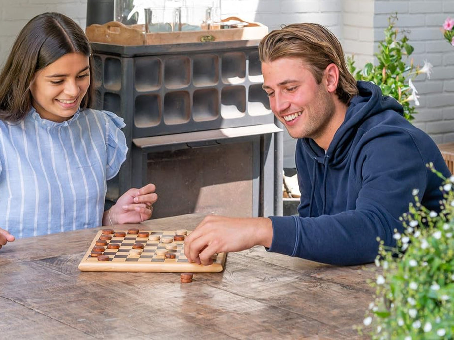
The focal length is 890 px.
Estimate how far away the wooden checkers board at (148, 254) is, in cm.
210.9
